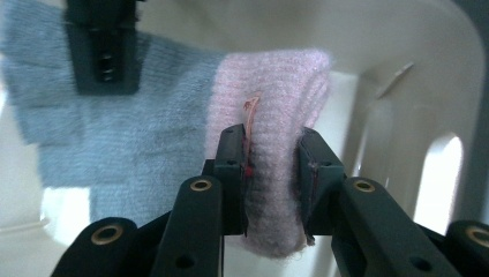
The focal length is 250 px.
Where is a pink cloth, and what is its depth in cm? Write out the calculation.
Location: (284, 75)
Opposite edges: (246, 247), (275, 52)
Size in the image = √((275 - 246)² + (247 - 52)²) = 197 px
Actual size ≈ 8.2 cm
Depth = focal length × actual size / size in the image = 250 × 8.2 / 197 = 10.4 cm
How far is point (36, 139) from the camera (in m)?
0.120
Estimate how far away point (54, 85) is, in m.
0.110
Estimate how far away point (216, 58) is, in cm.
13.2
